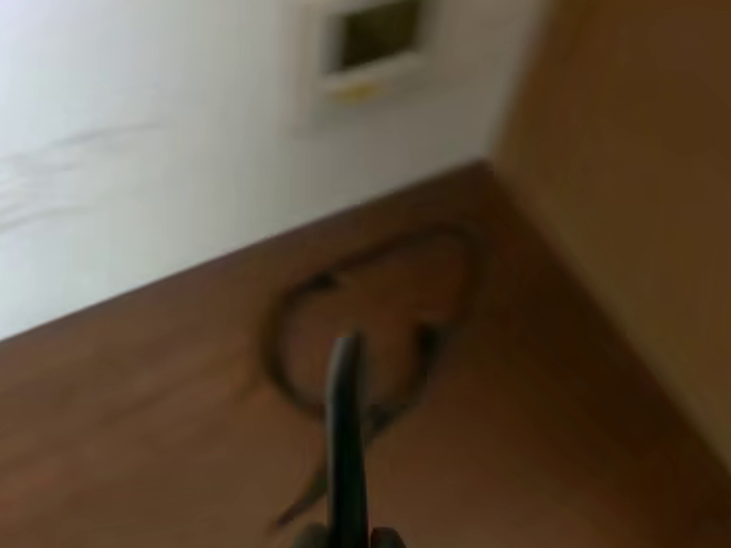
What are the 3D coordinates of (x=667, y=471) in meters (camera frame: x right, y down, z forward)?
(0.258, 0.170, 0.572)

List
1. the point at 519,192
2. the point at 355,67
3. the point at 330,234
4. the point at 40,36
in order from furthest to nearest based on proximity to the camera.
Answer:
the point at 519,192
the point at 330,234
the point at 355,67
the point at 40,36

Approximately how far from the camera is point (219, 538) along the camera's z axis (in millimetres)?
497

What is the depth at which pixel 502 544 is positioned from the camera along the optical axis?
0.52 m

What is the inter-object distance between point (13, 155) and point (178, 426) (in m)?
0.24

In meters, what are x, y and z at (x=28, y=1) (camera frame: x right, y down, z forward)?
(-0.175, -0.142, 0.354)

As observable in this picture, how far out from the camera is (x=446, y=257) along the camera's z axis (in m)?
0.67

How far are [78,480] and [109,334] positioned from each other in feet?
0.42

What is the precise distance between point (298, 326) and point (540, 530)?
265mm

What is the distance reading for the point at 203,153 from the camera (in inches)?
20.19

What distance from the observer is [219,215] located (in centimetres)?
58.5

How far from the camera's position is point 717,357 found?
1.847ft

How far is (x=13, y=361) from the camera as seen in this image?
1.815ft

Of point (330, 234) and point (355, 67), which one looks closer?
point (355, 67)

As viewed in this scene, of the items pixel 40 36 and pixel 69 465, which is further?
pixel 69 465

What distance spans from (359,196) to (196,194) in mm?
187

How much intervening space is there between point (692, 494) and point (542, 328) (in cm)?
18.9

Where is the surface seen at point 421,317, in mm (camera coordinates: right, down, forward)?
(52, 41, 625)

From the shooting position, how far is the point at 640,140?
1.839ft

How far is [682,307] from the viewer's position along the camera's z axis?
58.0 centimetres

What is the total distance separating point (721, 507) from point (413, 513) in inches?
10.40

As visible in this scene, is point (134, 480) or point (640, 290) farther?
point (640, 290)

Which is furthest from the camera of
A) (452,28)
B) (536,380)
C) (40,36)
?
(536,380)
